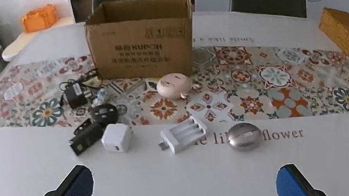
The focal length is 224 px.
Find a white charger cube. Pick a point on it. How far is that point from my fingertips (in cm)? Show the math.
Where the fingertips would meet: pixel (186, 165), depth: about 12.9 cm
White charger cube: pixel (116, 138), depth: about 36.5 cm
Ahead = object depth - fingertip depth = 36.5 - 12.9 = 23.6 cm
Right of the fingertips: about -11.7 cm
Down from the fingertips: about 2.2 cm
Total distance = sqrt(ahead^2 + right^2 + down^2) = sqrt(23.6^2 + (-11.7)^2 + 2.2^2) = 26.4 cm
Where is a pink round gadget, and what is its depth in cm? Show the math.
Pixel: (173, 85)
Edges: (156, 86), (192, 86)
Size in pixels = 192 - 156 = 36 px
Actual size: about 7.3 cm
Distance = focal length * actual size / size in pixels = 224 * 7.3 / 36 = 45.4 cm
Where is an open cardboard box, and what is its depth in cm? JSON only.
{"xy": [142, 40], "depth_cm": 44.8}
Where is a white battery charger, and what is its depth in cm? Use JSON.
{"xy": [183, 133], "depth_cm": 39.7}
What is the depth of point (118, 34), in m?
0.439
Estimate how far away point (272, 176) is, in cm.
33.5
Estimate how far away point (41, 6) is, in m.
1.552
